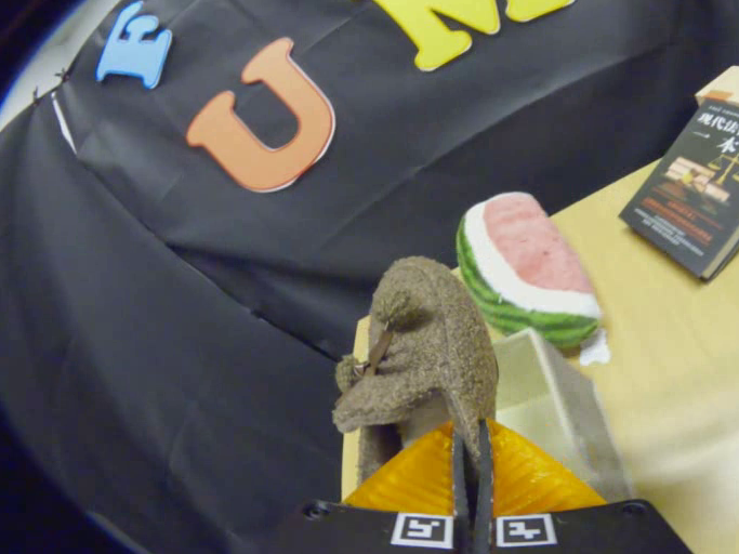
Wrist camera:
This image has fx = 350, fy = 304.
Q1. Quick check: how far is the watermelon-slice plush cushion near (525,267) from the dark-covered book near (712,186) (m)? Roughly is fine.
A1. About 0.28m.

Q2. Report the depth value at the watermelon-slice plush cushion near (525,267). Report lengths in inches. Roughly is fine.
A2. About 14in.

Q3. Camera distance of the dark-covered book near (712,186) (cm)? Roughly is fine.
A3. About 26cm.

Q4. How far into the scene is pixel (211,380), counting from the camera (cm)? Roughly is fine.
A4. About 80cm.

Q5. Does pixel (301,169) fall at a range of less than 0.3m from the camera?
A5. No.

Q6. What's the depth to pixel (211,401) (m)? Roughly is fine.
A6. About 0.78m.

